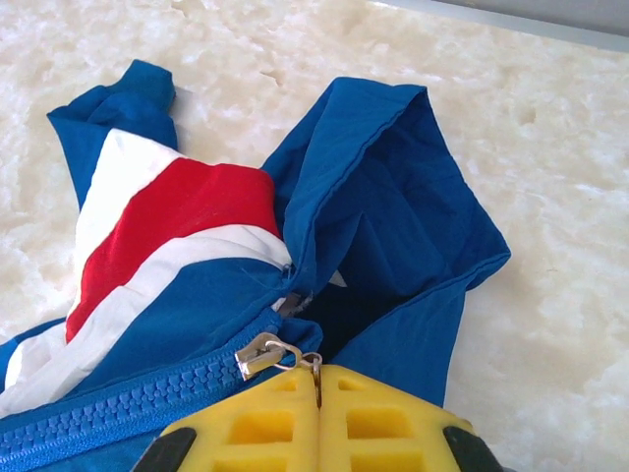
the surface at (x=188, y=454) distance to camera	5.7 cm
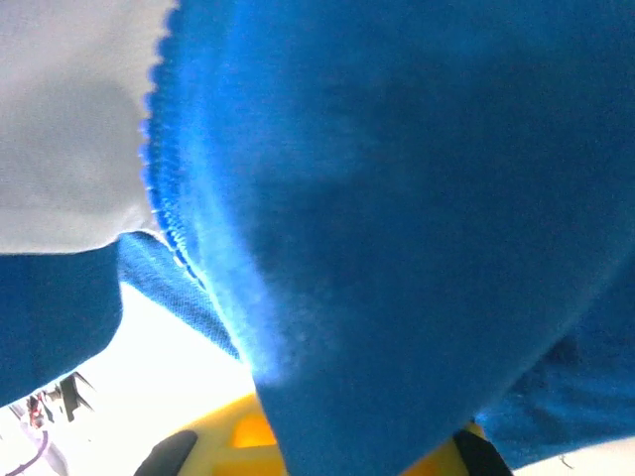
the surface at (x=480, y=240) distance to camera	7.4 cm
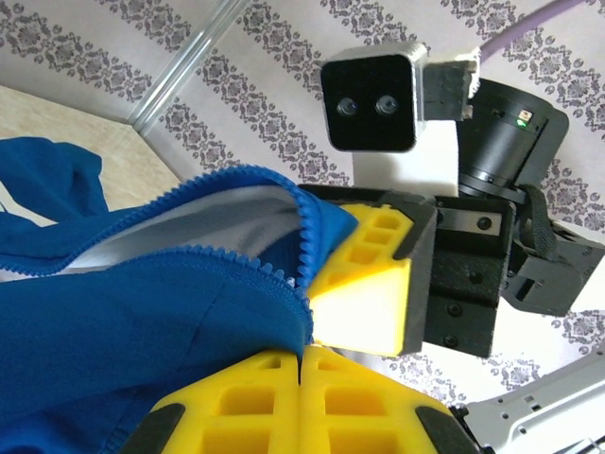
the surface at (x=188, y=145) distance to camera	81.3 cm
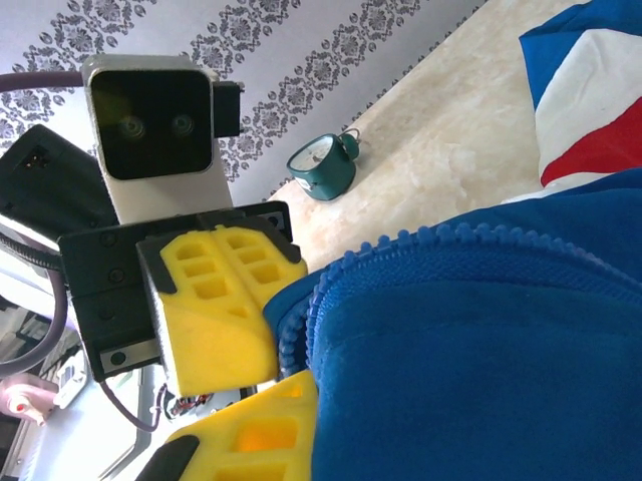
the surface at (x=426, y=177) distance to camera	44.7 cm
